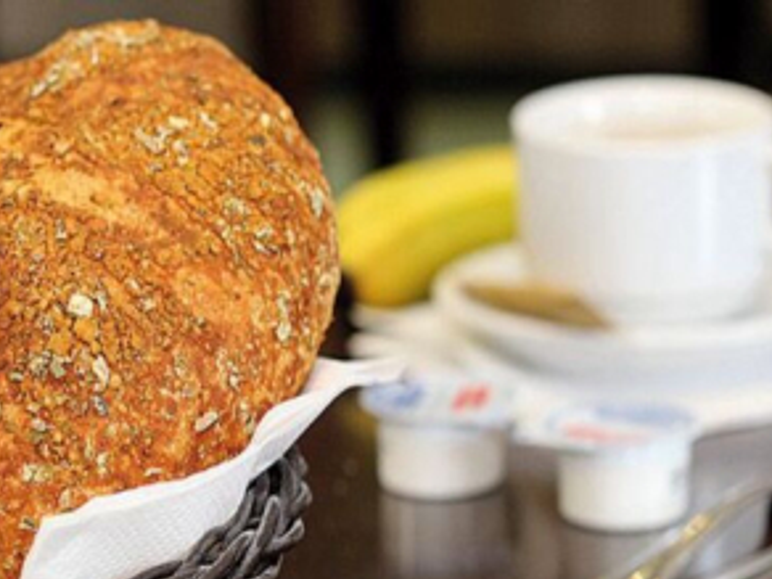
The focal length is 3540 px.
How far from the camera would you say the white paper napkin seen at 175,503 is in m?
0.826
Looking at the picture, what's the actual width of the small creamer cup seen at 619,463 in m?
0.038
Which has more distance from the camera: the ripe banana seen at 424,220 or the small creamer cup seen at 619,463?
ripe banana
